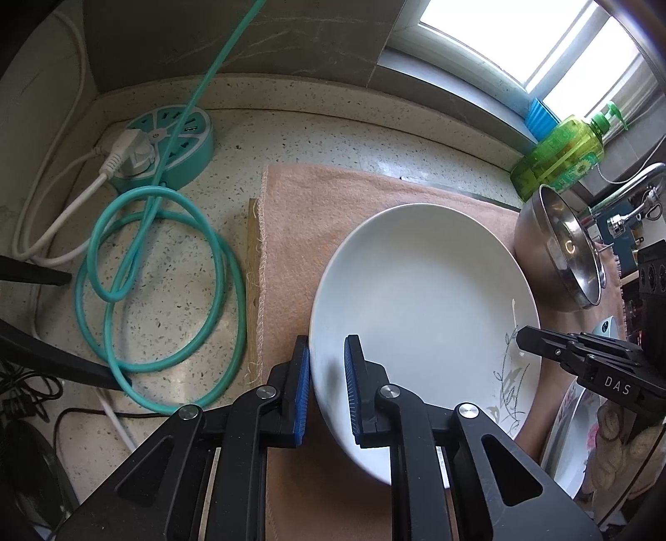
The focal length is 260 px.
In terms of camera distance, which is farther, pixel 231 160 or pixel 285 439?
pixel 231 160

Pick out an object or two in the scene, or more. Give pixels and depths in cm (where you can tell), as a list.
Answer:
- white deep plate [420, 316]: 15.9 cm
- coiled teal cable [162, 284]
- teal power strip [166, 140]
- pink towel [316, 216]: 17.4 cm
- green soap bottle [561, 154]
- faucet [629, 183]

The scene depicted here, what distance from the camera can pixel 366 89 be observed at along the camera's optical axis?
25.0cm

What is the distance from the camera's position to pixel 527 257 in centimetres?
19.4

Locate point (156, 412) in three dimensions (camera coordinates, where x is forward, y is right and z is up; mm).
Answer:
(122, -113, -89)

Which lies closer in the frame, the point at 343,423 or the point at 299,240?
the point at 343,423

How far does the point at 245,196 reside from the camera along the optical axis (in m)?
0.209

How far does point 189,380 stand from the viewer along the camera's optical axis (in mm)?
147

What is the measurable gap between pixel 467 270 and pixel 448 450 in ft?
0.473

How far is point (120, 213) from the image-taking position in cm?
16.6

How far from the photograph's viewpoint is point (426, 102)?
270 mm

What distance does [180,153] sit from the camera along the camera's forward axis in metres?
0.176

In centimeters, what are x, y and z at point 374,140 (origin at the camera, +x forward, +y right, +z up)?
(28.3, 5.7, 16.8)

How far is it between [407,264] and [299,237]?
7.2 cm

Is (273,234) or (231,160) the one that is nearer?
(273,234)

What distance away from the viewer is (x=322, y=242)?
0.168 metres

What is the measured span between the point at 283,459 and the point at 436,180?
32.3 centimetres

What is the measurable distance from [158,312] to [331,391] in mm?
138
